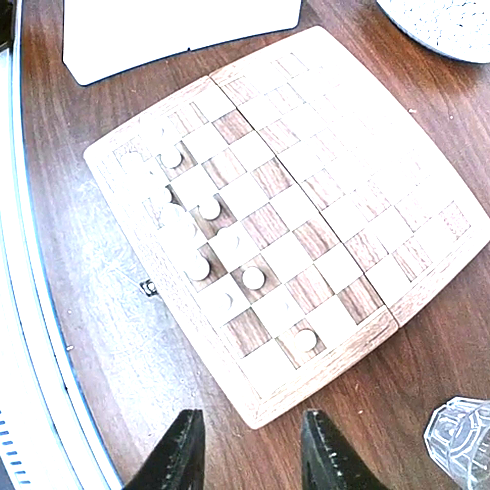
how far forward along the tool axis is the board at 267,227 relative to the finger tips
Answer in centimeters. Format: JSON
{"answer_cm": 19.5}
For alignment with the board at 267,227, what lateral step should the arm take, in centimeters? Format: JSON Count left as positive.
{"left_cm": -1.4}
